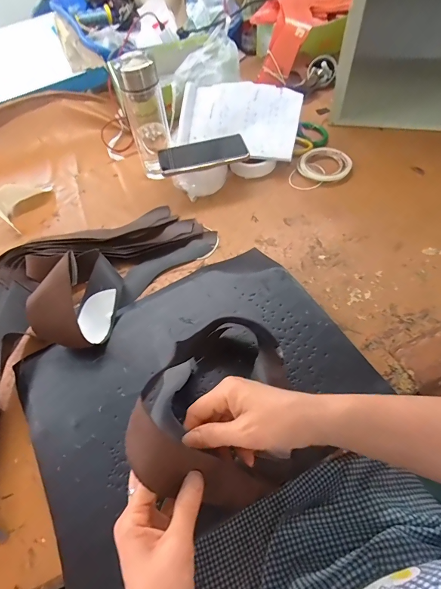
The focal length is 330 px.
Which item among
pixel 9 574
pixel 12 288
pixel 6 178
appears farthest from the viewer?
pixel 6 178

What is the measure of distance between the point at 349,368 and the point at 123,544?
310 millimetres

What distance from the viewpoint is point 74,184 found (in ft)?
2.310

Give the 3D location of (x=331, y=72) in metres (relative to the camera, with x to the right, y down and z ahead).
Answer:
(0.250, -0.502, 0.811)

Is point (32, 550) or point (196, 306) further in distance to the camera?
point (196, 306)

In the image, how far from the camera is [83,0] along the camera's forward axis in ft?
4.006

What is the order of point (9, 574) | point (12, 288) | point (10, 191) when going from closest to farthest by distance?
point (9, 574), point (12, 288), point (10, 191)

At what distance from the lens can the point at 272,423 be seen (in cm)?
26.7

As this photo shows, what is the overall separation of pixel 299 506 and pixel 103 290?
1.352 feet

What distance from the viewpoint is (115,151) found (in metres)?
0.805

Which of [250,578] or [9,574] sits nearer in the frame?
[9,574]

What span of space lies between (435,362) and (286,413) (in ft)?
0.888

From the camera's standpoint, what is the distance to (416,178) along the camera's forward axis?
2.102 ft

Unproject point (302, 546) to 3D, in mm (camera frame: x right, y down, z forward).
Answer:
(103, 320, 402)

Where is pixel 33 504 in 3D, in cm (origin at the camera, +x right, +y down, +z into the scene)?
(-22.1, 24.8, 36.2)

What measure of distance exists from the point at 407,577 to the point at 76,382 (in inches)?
15.48

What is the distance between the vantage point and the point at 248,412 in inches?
10.84

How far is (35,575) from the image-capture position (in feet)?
1.059

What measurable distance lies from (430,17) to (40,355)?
996mm

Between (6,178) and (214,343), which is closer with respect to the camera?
(214,343)

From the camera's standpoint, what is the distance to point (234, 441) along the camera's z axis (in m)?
0.273

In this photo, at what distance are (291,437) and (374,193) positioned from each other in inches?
20.81

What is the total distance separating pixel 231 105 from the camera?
680 millimetres
